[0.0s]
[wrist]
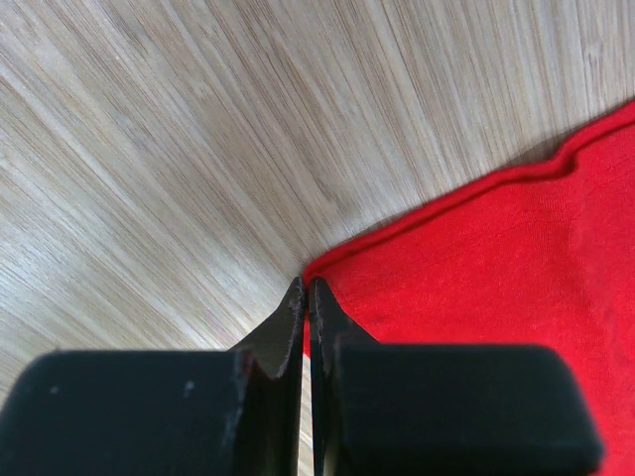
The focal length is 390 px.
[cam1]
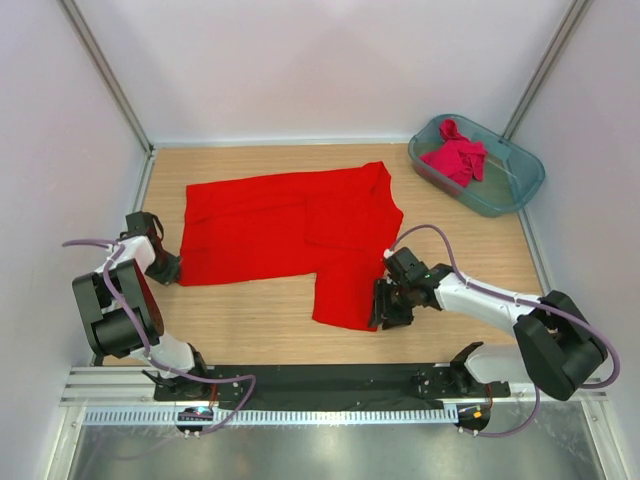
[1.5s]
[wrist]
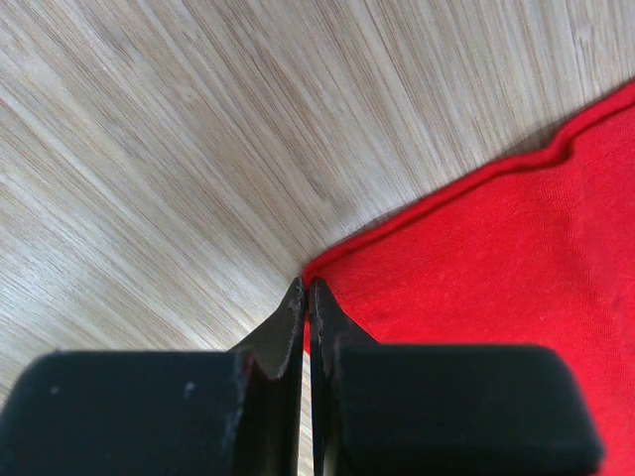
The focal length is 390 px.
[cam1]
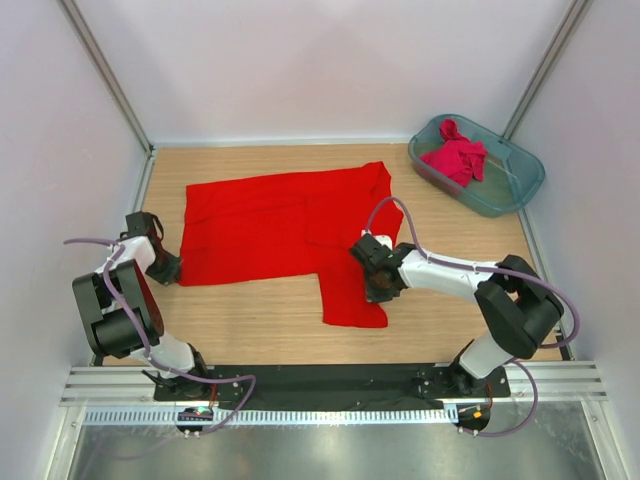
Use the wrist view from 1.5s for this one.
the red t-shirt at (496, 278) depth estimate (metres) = 0.158
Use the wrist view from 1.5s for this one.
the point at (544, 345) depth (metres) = 0.184
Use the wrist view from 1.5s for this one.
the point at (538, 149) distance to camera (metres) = 0.131
